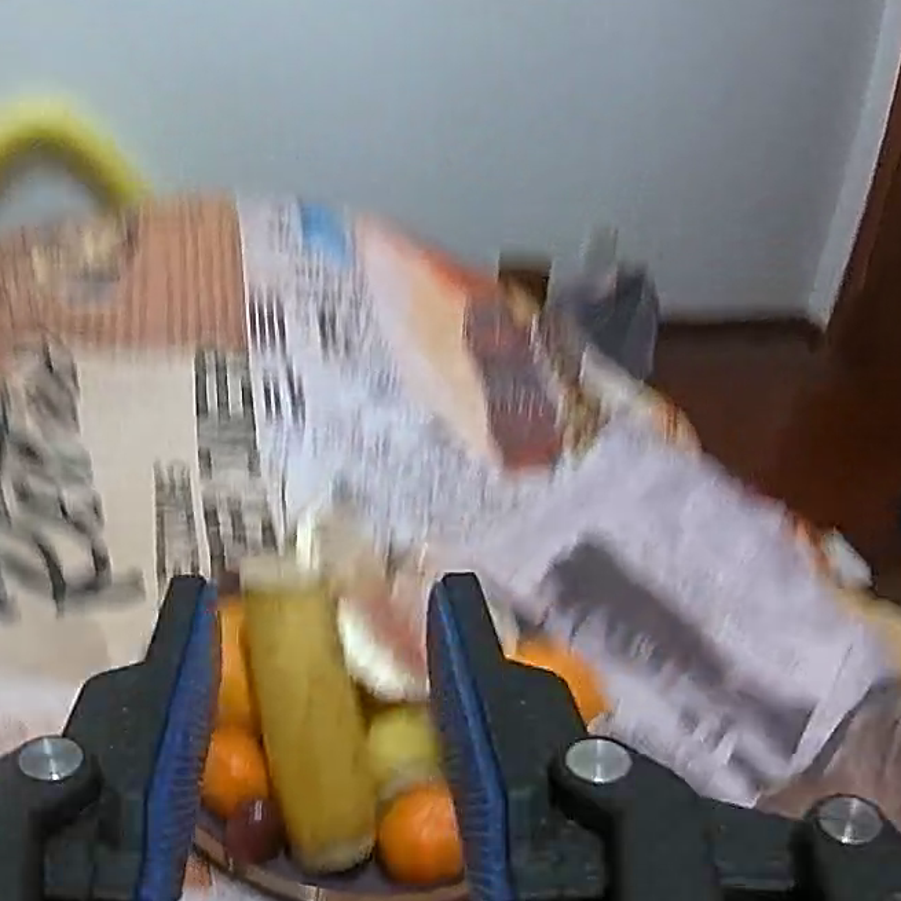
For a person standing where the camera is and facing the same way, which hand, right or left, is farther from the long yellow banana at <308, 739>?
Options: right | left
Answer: right
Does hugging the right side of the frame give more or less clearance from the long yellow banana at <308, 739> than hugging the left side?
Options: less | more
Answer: more
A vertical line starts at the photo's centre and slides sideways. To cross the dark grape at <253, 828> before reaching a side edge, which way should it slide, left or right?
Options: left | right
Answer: left
